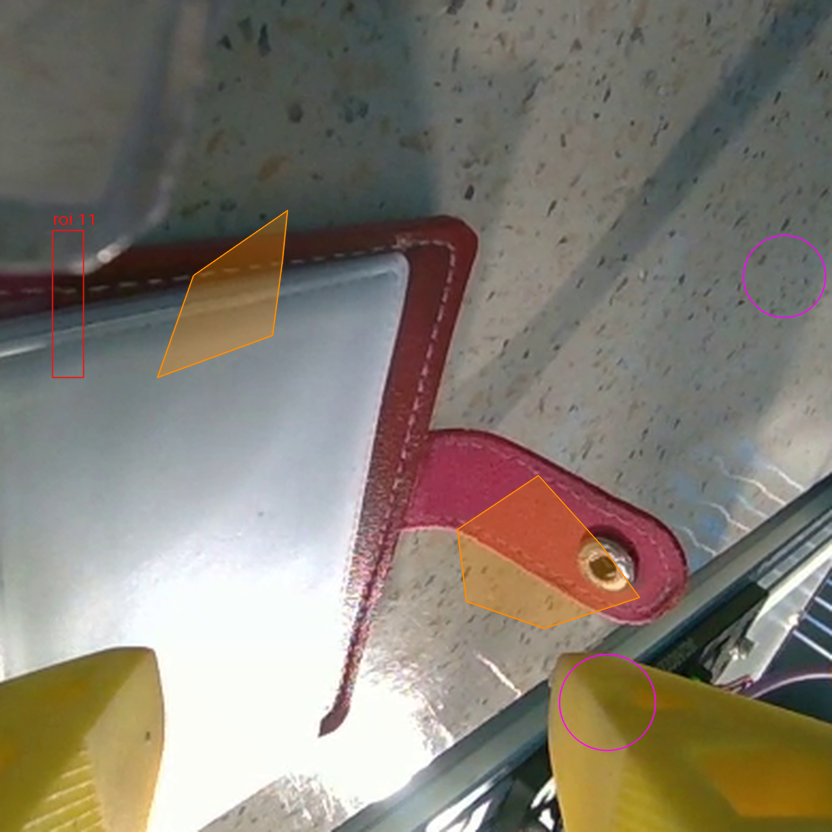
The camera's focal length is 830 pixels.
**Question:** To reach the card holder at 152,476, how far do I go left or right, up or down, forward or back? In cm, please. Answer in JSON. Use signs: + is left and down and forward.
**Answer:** {"left_cm": 2.2, "down_cm": -2.3, "forward_cm": 0.9}

